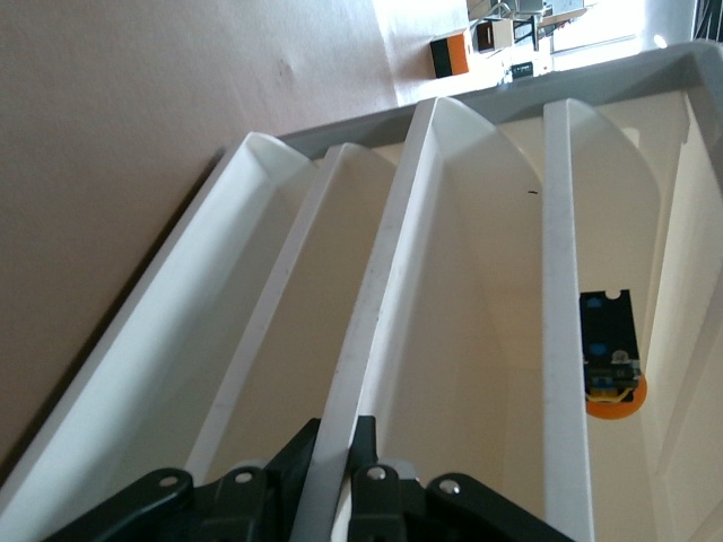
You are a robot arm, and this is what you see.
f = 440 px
real distance the surface at (580, 420) to the surface at (96, 57):
275 millimetres.
sensor-to-white drawer lip at (373, 305) distance:
172 millimetres.
front-most of the surface at (96, 57), the surface at (611, 386):
The surface at (611, 386).
the surface at (660, 61) depth:
216 millimetres.
